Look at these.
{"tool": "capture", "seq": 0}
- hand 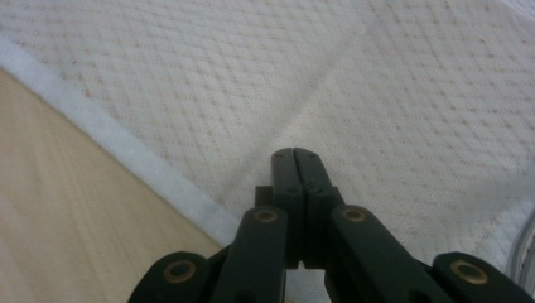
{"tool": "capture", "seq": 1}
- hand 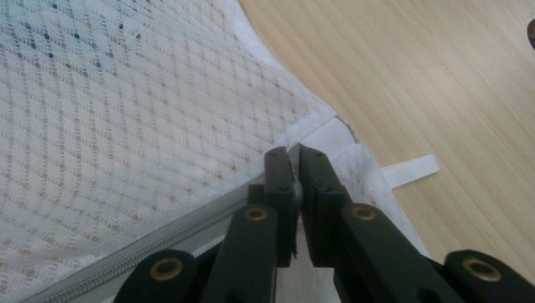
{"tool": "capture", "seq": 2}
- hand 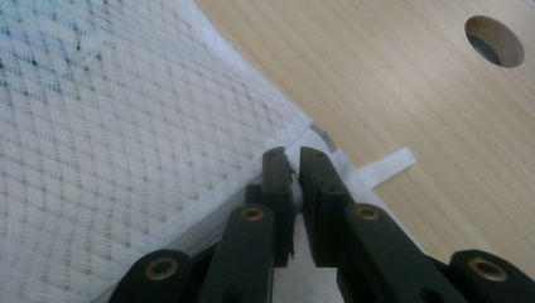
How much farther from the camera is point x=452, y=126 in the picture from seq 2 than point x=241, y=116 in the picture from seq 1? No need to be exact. 30 millimetres
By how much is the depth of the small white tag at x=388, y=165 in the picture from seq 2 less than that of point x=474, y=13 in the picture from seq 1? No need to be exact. 42 millimetres
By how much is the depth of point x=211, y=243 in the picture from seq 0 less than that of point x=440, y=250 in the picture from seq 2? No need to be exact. 27 millimetres
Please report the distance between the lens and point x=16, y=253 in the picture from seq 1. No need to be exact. 91 millimetres
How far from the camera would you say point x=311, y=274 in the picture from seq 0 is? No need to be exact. 92 millimetres
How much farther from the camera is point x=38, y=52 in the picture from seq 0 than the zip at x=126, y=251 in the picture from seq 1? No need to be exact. 23 millimetres
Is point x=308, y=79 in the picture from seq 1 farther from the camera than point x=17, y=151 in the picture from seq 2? yes
